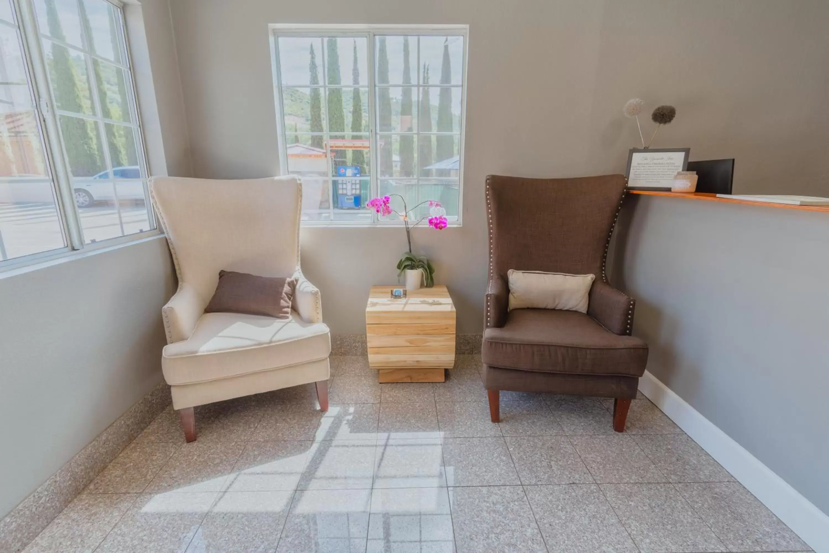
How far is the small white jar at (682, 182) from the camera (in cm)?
182.0
